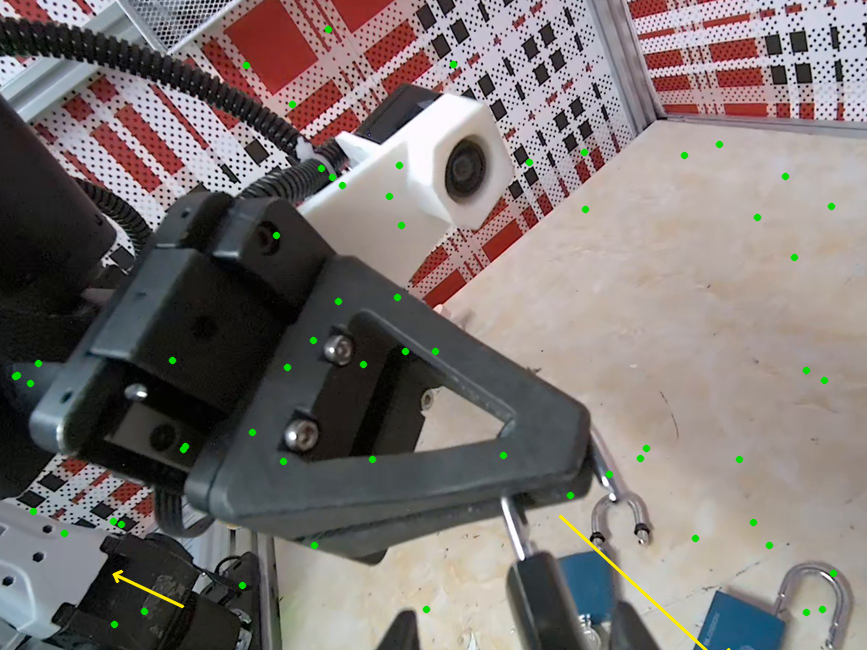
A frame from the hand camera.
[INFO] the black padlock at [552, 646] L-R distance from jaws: Right 0.009 meters
